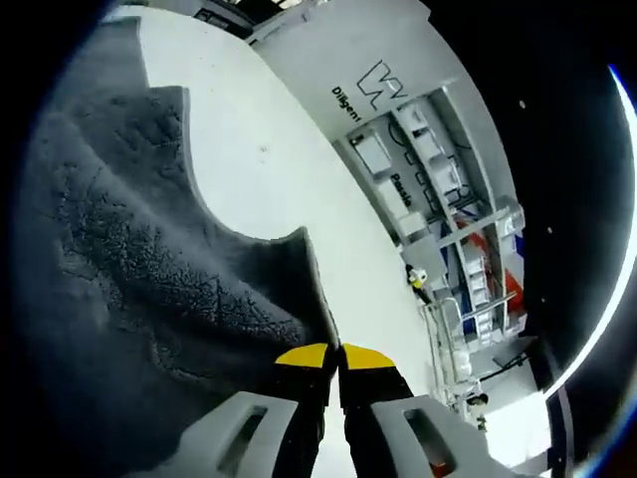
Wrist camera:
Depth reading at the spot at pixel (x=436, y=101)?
approx. 165.6 cm
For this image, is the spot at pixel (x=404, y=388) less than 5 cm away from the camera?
no
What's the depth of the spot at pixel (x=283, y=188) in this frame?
approx. 31.1 cm
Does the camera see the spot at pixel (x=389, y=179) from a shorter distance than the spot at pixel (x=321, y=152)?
no
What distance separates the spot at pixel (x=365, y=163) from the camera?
approx. 204.6 cm
